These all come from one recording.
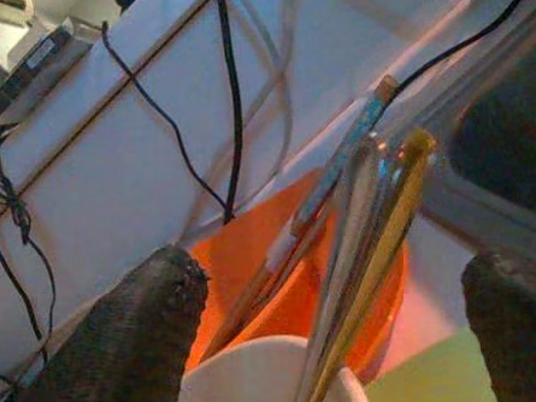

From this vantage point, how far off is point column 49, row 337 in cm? 51.1 cm
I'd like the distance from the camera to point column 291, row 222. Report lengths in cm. 24.8 cm
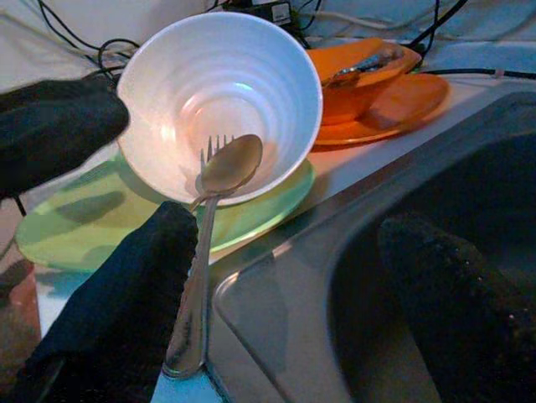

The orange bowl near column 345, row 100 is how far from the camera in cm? 31.9 cm
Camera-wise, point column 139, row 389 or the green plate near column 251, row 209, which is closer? Point column 139, row 389
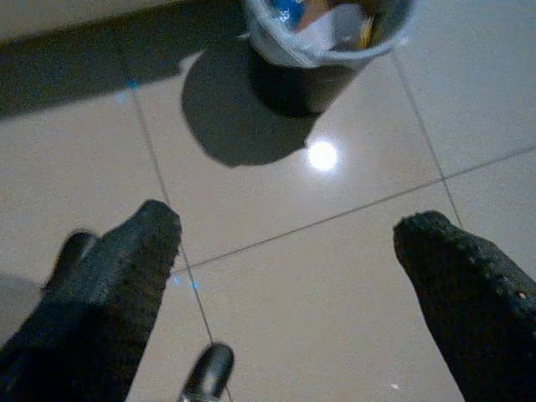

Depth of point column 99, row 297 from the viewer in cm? 6.0 cm
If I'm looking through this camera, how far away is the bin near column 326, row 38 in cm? 56.0 cm
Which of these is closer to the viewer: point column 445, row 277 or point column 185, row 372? Point column 445, row 277
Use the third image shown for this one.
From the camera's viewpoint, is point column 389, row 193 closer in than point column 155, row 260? Nope
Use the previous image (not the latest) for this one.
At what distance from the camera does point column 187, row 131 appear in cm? 28.9 cm
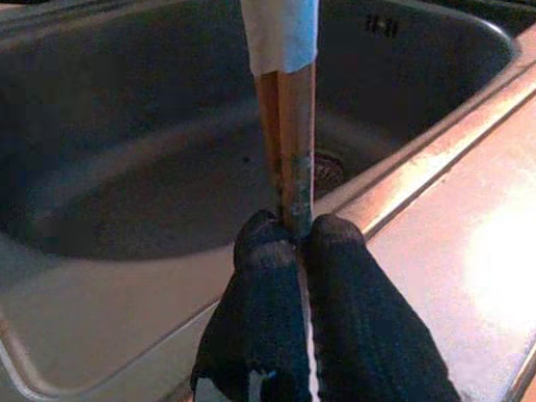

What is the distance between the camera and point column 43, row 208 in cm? 42.0 cm
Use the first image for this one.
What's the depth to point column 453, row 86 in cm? 41.9 cm
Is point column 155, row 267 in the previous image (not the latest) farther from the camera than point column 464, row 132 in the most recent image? Nope
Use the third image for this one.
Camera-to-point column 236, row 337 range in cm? 65.1 cm
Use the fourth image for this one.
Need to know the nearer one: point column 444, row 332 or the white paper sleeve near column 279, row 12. The white paper sleeve near column 279, row 12
